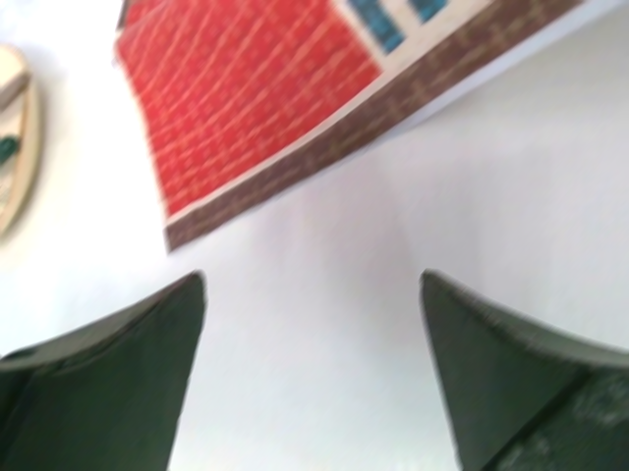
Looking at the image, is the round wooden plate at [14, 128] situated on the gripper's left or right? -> left
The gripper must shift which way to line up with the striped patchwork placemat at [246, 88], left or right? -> left
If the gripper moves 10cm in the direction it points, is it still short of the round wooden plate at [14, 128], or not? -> yep
